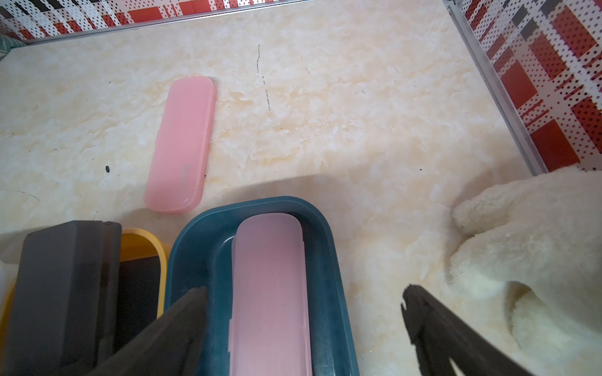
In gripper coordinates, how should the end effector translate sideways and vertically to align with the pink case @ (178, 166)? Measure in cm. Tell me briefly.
It's 18.8 cm left and 2.7 cm down.
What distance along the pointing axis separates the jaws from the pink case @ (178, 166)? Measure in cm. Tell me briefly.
Something like 22.5 cm.
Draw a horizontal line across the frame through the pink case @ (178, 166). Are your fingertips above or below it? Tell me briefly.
The fingertips appear below the pink case @ (178, 166) in the frame.
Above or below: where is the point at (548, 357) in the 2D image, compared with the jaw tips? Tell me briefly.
In the 2D image, the point at (548, 357) is below the jaw tips.
